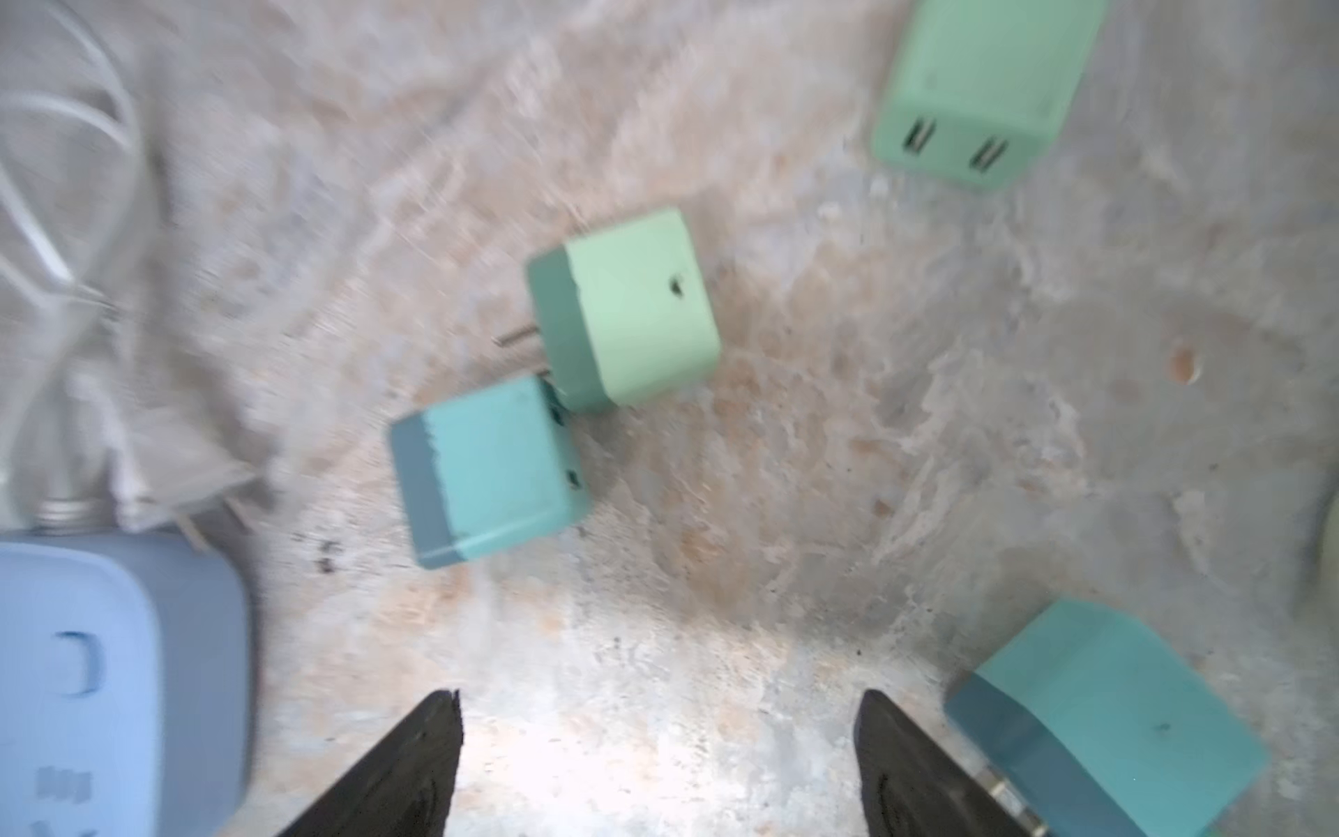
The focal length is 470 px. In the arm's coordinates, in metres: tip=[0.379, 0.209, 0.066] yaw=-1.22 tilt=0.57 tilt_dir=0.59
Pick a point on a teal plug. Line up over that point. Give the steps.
Teal plug: pixel (987, 68)
Spot straight below the gripper: (664, 643)
Offset right in the picture: about 0.082 m
Offset up in the picture: about 0.137 m
Picture right, in the arm's axes = (cos(yaw), sin(yaw)) = (cos(-1.22), sin(-1.22)) = (0.344, -0.939)
Picture up, in the arm's axes = (-sin(yaw), cos(yaw)) = (0.939, 0.344)
Move = offset right * picture right + offset up * picture up = 0.082 * (0.344, -0.939) + 0.137 * (0.939, 0.344) = (0.157, -0.030) m
Target = tip + move = (0.379, 0.209) + (0.157, -0.030) = (0.536, 0.179) m
Distance to move = sqrt(0.157^2 + (-0.030)^2) = 0.160 m
Already lined up (within 0.02 m)? 0.160 >= 0.02, so no
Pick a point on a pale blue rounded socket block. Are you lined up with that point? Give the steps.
Pale blue rounded socket block: pixel (490, 478)
Spot straight below the gripper: (664, 643)
Offset right in the picture: about -0.044 m
Offset up in the picture: about 0.046 m
Picture right, in the arm's axes = (cos(yaw), sin(yaw)) = (cos(-1.22), sin(-1.22)) = (0.344, -0.939)
Picture up, in the arm's axes = (-sin(yaw), cos(yaw)) = (0.939, 0.344)
Move = offset right * picture right + offset up * picture up = -0.044 * (0.344, -0.939) + 0.046 * (0.939, 0.344) = (0.028, 0.057) m
Target = tip + move = (0.379, 0.209) + (0.028, 0.057) = (0.407, 0.266) m
Distance to move = sqrt(0.028^2 + 0.057^2) = 0.064 m
Lined up (within 0.02 m)? 0.064 >= 0.02, so no
